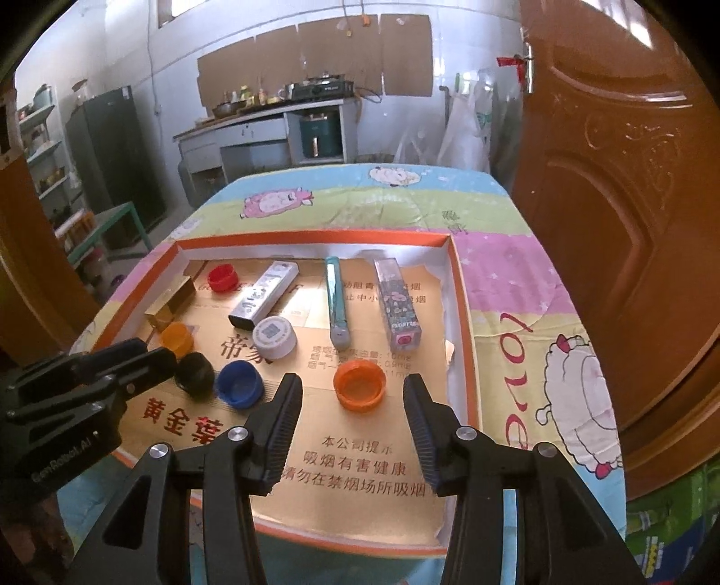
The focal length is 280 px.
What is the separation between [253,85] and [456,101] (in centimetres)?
147.9

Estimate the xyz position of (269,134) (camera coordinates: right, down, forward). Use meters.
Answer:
(-0.499, -1.014, 1.345)

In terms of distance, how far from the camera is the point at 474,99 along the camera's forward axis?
884 mm

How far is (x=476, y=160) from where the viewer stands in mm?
1080

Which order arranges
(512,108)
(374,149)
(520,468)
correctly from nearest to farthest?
(520,468), (512,108), (374,149)

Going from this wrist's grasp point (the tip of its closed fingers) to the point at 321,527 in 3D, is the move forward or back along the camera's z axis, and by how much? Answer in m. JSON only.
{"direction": "back", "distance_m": 0.020}

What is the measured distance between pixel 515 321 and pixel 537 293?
0.05 metres

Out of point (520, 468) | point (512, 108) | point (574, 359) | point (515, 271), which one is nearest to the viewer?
point (520, 468)

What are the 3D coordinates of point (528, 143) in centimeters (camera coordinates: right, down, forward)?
(54.0, -51.3, 63.1)

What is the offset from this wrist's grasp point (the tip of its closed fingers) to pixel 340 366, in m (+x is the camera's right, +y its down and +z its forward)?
(-0.010, -0.001, 0.038)

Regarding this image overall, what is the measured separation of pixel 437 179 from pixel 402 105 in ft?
5.14

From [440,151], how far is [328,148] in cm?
65.9

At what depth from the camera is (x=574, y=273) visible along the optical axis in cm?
49.4

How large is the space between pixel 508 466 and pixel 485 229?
0.30m

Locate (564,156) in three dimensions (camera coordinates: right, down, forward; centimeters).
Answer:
(51.3, -37.1, 46.0)

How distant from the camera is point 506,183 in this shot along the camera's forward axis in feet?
3.84

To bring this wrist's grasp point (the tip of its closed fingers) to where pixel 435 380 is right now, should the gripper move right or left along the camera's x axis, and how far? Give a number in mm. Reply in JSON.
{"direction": "right", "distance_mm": 50}

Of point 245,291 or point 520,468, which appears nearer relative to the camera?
point 520,468

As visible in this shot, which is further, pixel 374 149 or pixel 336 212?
pixel 374 149

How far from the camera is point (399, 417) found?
15.2cm

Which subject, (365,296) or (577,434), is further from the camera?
(365,296)

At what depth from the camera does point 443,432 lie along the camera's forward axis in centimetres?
7.9

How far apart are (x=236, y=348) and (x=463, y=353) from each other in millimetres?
158

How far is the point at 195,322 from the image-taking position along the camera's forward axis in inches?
8.46

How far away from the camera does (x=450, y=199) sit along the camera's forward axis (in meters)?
0.36

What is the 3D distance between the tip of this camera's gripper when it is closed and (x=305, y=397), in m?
0.05

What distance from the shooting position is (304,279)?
24.5 cm
